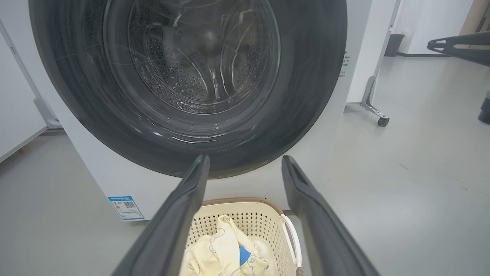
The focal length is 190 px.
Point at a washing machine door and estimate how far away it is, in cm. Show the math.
Pixel: (306, 96)
Edges: (56, 89), (333, 89)
Apparent span = 333 - 56 = 277 px
Actual span ≈ 45.9 cm
Distance from the camera = focal length × actual span / apparent span = 190 × 45.9 / 277 = 31.5 cm
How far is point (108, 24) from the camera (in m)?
0.285
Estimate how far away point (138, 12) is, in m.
0.298
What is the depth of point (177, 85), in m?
0.386
